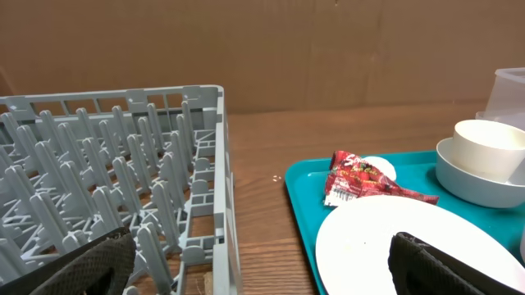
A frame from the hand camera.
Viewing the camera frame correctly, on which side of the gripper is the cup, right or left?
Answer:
right
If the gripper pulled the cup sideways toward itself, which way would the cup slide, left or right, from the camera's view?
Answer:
left
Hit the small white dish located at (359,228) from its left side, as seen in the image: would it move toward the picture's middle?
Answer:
no
